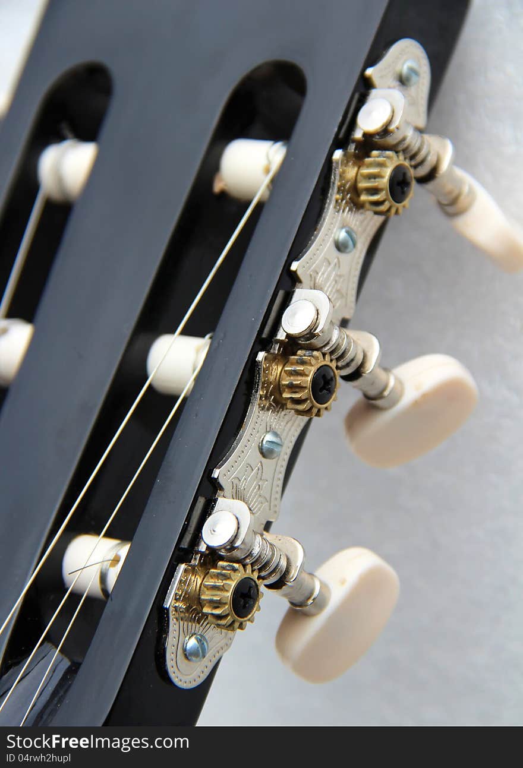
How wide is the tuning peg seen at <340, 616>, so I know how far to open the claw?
1.4 cm.
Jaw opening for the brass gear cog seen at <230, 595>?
1.0 cm.
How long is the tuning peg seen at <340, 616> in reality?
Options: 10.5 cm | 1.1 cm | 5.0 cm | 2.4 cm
2.4 cm
